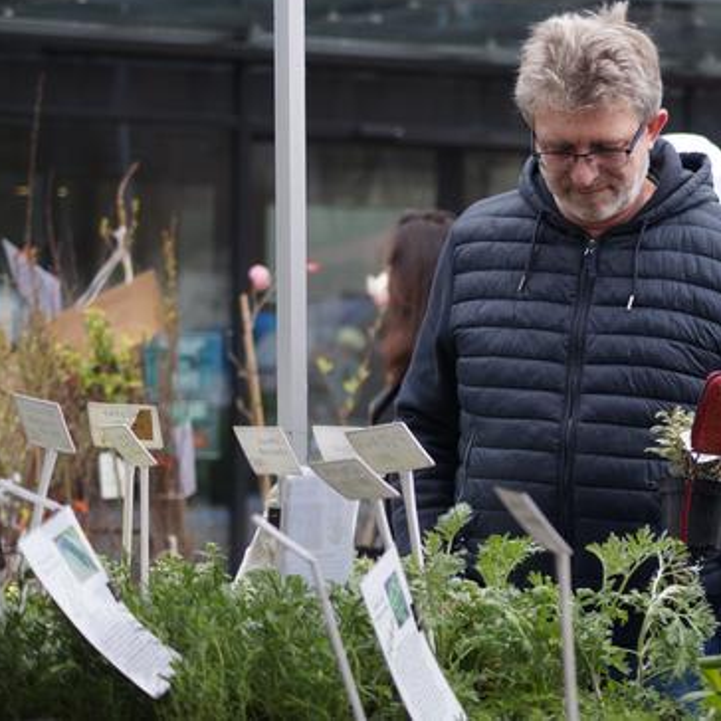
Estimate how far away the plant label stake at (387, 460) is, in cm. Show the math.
Edges: (347, 433), (423, 565)
Physical span ≈ 17.3 cm
Span in pixels = √((423 - 347)² + (565 - 433)²) = 152 px
Focal length ≈ 3600 px
Depth = focal length · physical span / span in pixels = 3600 · 17.3 / 152 = 409.7 cm
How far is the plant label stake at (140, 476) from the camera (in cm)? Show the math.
Edges: (115, 424), (145, 593)
Physical span ≈ 22.3 cm
Span in pixels = √((145 - 115)² + (593 - 424)²) = 172 px
Depth = focal length · physical span / span in pixels = 3600 · 22.3 / 172 = 466.7 cm
